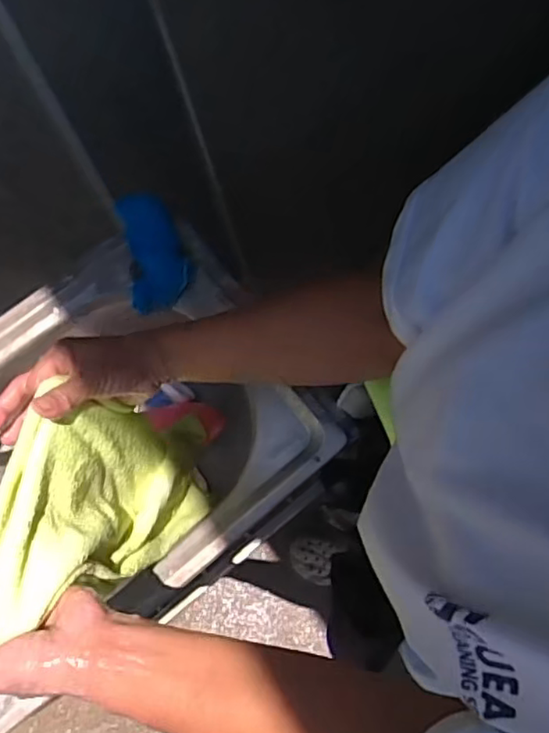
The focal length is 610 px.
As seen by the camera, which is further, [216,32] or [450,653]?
[216,32]

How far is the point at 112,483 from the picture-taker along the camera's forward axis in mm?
544

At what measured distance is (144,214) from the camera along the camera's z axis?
0.653 m

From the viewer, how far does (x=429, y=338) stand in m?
0.359

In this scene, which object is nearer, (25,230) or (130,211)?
(130,211)

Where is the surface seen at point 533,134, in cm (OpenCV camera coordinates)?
(11.9, -10.7, 27.5)

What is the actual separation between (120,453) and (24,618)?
160 mm

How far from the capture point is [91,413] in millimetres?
485

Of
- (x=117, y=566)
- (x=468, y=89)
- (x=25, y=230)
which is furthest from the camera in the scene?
(x=25, y=230)

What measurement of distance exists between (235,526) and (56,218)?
633 mm

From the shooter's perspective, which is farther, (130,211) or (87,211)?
(87,211)

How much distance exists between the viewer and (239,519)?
0.610 m

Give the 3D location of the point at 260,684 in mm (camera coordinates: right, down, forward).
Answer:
(-8, 188, 370)

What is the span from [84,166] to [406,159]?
1.628 feet

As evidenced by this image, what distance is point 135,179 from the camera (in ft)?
3.112

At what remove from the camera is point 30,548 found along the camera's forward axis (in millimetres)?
429

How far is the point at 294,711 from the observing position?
1.179 ft

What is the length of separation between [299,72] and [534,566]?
2.228 feet

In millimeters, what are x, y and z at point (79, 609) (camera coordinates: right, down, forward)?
(-127, 157, 402)

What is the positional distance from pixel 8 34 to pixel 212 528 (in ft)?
1.951

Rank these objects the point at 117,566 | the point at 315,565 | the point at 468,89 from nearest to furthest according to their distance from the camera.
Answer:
the point at 117,566
the point at 468,89
the point at 315,565

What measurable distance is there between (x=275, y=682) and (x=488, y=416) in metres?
0.207

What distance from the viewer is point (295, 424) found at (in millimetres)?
643
